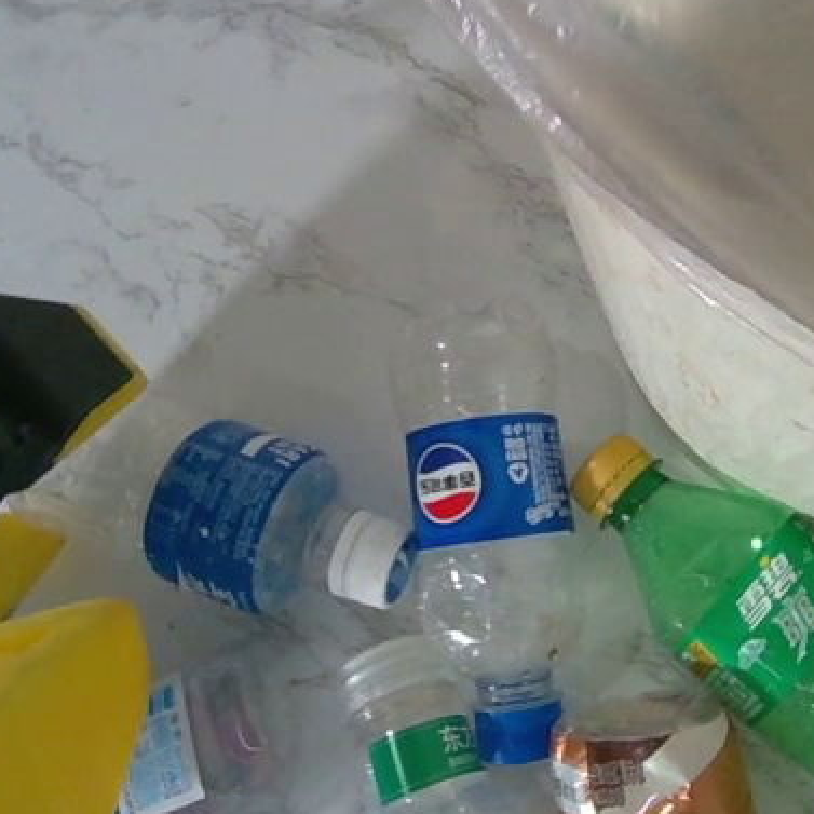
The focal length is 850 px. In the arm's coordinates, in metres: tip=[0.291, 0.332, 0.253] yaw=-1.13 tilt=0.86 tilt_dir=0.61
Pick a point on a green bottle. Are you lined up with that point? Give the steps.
Green bottle: pixel (754, 601)
Going straight down, the gripper lands at: (627, 682)
Gap right in the image ≈ 0.042 m
Gap up in the image ≈ 0.022 m
Image right, in the arm's axes = (cos(yaw), sin(yaw)) = (cos(-1.13), sin(-1.13)) = (0.427, -0.904)
Image up, in the arm's axes = (-sin(yaw), cos(yaw)) = (0.904, 0.427)
Move = gap right × image right + gap up × image up = 0.042 × (0.427, -0.904) + 0.022 × (0.904, 0.427) = (0.038, -0.029) m
Target = tip + move = (0.291, 0.332) + (0.038, -0.029) = (0.329, 0.303) m
Length of the move = √(0.038² + (-0.029)²) = 0.048 m
Lined up (within 0.02 m)? 0.048 ≥ 0.02, so no
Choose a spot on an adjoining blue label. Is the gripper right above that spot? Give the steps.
Adjoining blue label: pixel (484, 471)
Going straight down, the gripper lands at: (627, 682)
Gap right in the image ≈ -0.039 m
Gap up in the image ≈ 0.064 m
Image right, in the arm's axes = (cos(yaw), sin(yaw)) = (cos(-1.13), sin(-1.13)) = (0.427, -0.904)
Image up, in the arm's axes = (-sin(yaw), cos(yaw)) = (0.904, 0.427)
Move = gap right × image right + gap up × image up = -0.039 × (0.427, -0.904) + 0.064 × (0.904, 0.427) = (0.041, 0.063) m
Target = tip + move = (0.291, 0.332) + (0.041, 0.063) = (0.332, 0.395) m
Length of the move = √(0.041² + 0.063²) = 0.075 m
Lined up (within 0.02 m)? 0.075 ≥ 0.02, so no
